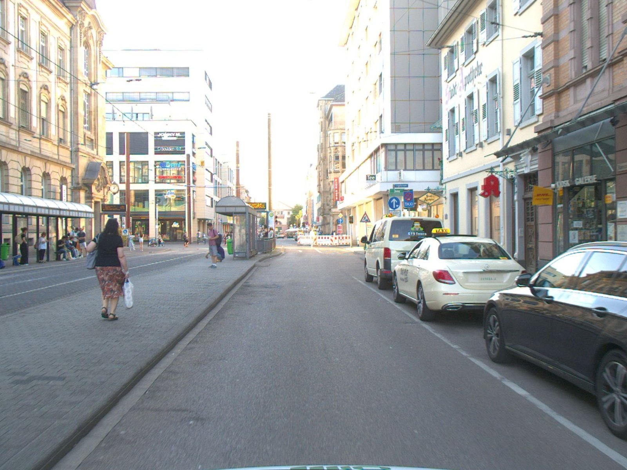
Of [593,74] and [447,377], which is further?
[593,74]

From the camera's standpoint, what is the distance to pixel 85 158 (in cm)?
4993

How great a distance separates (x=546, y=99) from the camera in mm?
18265

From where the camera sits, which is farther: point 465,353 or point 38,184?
point 38,184

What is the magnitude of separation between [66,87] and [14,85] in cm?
900

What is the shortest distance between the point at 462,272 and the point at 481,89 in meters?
15.6

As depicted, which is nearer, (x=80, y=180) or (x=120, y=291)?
(x=120, y=291)

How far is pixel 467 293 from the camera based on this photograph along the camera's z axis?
1050 cm

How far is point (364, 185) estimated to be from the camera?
52.8 m

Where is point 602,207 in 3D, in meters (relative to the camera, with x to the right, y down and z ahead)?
(7.91, -0.72, 17.40)

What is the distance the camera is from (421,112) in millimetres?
45422

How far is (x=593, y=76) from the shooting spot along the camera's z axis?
50.7 feet

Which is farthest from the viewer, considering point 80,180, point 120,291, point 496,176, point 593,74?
point 80,180

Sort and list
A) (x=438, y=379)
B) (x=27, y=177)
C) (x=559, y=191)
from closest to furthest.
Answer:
1. (x=438, y=379)
2. (x=559, y=191)
3. (x=27, y=177)

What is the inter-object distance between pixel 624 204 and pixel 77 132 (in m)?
43.6

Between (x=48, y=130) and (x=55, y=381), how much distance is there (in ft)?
139

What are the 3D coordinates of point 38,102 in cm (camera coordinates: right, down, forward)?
(-1843, -846, 4214)

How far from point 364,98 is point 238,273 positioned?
41.5 m

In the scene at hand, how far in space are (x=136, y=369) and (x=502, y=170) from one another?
16.5 m

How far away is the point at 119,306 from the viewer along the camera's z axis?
1005 cm

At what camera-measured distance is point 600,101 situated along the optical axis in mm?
14713

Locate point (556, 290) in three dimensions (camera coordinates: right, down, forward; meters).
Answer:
(2.49, 0.54, 6.50)

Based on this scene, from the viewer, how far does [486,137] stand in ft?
77.7
